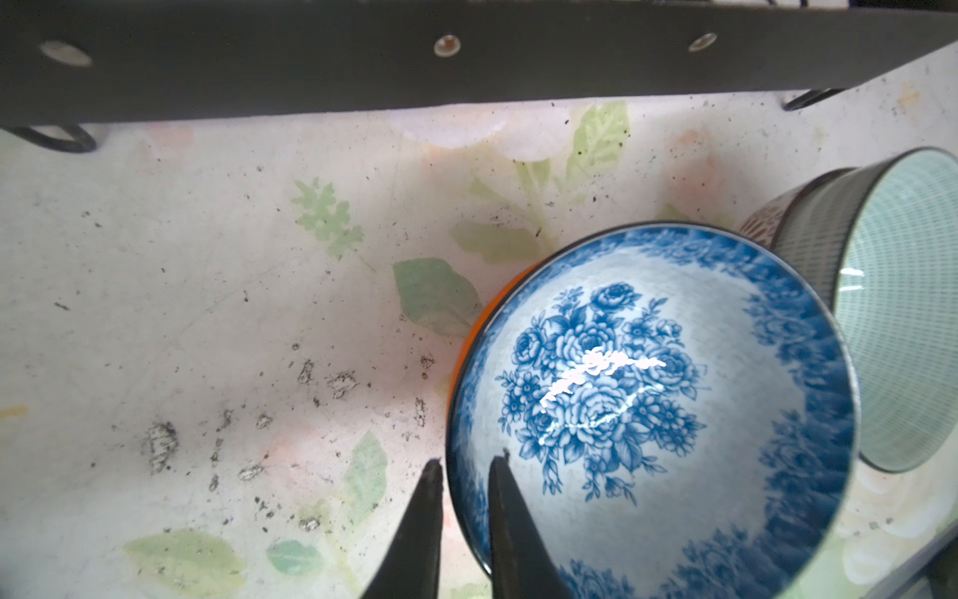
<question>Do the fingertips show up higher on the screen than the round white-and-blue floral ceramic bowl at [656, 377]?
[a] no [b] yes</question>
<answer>a</answer>
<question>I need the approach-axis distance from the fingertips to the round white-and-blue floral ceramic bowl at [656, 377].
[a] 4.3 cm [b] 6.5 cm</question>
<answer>a</answer>
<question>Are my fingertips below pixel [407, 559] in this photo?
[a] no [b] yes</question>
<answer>a</answer>
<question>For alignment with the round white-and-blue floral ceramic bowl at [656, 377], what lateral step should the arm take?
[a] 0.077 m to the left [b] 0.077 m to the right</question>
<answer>b</answer>
